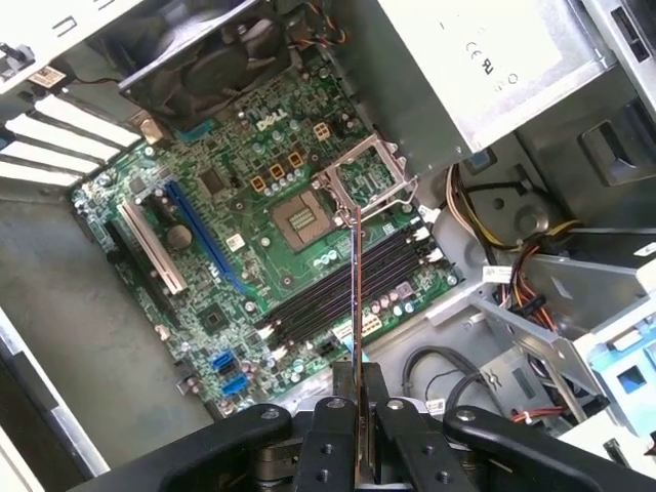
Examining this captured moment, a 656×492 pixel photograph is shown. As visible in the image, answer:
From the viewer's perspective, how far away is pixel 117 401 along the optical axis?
267 mm

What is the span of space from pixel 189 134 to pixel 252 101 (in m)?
0.06

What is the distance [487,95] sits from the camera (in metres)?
0.20

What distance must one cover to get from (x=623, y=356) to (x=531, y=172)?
198 millimetres

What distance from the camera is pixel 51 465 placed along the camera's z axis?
7.62 inches

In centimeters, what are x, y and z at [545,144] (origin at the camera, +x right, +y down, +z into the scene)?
(16.9, -8.3, 31.3)

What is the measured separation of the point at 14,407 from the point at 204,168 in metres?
0.21

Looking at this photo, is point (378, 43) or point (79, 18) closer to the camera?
point (79, 18)

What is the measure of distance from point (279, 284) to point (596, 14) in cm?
26.9

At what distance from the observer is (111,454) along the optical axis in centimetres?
23.8

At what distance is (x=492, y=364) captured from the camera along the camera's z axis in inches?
12.09

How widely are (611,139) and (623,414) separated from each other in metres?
0.13

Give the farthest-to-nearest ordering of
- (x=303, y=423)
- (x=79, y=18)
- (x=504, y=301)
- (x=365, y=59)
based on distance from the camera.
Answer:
1. (x=504, y=301)
2. (x=365, y=59)
3. (x=79, y=18)
4. (x=303, y=423)

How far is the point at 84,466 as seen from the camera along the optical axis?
0.646 ft

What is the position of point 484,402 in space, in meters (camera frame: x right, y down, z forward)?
(0.137, 0.134, 0.355)

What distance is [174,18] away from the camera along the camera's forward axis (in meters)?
0.20

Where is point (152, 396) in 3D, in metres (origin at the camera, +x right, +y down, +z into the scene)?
(-0.132, 0.109, 0.301)

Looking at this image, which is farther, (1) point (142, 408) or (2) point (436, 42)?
(1) point (142, 408)

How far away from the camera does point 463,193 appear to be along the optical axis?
336mm

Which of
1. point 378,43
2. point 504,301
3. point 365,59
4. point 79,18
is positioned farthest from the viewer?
point 504,301

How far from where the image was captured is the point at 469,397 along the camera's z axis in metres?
0.36

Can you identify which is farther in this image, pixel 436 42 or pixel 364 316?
pixel 364 316

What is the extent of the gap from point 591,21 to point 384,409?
20.4 cm
